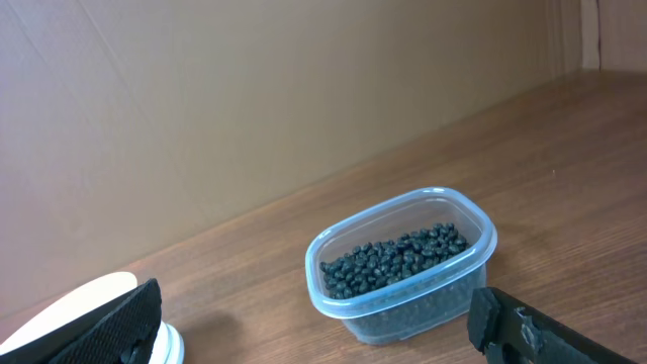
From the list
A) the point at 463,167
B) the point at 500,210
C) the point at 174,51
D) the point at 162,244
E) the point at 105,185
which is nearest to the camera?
the point at 500,210

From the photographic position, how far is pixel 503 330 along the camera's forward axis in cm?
8.1

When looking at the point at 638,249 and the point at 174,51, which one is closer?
the point at 638,249

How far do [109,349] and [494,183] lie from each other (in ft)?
1.439

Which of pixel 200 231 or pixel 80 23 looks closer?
pixel 80 23

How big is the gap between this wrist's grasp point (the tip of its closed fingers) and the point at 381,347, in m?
0.223

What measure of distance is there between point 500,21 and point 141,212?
2.421 feet

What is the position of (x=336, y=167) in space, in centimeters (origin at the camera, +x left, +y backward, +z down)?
(-3.0, -63.3, -2.7)

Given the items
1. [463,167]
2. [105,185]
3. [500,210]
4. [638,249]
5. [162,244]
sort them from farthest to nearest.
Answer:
[162,244]
[105,185]
[463,167]
[500,210]
[638,249]

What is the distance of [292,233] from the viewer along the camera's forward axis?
1.662 feet

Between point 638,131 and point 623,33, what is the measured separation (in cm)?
24.9

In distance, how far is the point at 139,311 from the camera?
83mm

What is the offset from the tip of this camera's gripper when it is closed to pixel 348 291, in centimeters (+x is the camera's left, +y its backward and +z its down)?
(-2.4, -18.5, 6.0)

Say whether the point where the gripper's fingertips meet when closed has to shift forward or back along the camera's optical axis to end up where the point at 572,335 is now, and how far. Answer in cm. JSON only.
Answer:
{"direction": "back", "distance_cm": 2.9}

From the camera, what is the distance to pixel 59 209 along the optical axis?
60.2 centimetres

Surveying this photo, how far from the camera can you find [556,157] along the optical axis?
41.1 centimetres

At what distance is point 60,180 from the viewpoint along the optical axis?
1.910 feet

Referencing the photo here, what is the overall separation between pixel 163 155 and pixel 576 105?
2.253ft

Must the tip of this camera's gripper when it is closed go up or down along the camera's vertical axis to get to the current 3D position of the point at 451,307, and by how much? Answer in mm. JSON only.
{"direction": "down", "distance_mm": 67}

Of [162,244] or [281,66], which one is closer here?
[281,66]

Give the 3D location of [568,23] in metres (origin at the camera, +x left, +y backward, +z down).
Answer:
(-0.441, -0.576, -0.279)

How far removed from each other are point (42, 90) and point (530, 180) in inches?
28.59

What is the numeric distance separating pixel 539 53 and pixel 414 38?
0.240 m

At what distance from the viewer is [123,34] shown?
19.83 inches

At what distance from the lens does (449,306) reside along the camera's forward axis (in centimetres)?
26.0

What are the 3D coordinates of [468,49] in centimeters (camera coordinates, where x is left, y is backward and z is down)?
(-26.0, -57.2, -23.2)

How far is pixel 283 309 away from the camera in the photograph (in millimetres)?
371
